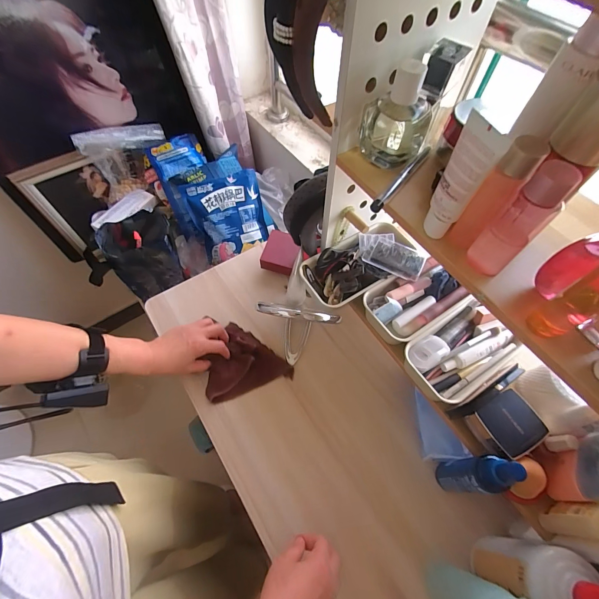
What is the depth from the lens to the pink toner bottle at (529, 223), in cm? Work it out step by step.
Opposite edges: (573, 164), (478, 271)
Actual span parallel to the image plane ≈ 11.8 cm
Span in pixels = sqrt((573 - 478)^2 + (271 - 164)^2) = 143 px
Focal length ≈ 320 px
Depth = focal length * actual span / span in pixels = 320 * 11.8 / 143 = 26.4 cm
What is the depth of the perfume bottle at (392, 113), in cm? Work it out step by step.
Opposite edges: (416, 59), (380, 167)
Actual span parallel to the image plane ≈ 12.3 cm
Span in pixels = sqrt((416 - 380)^2 + (167 - 59)^2) = 114 px
Depth = focal length * actual span / span in pixels = 320 * 12.3 / 114 = 34.5 cm
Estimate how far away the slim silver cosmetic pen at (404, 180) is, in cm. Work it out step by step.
Opposite edges: (431, 147), (371, 211)
Actual span parallel to the image plane ≈ 9.7 cm
Span in pixels = sqrt((431 - 371)^2 + (211 - 147)^2) = 88 px
Depth = focal length * actual span / span in pixels = 320 * 9.7 / 88 = 35.3 cm
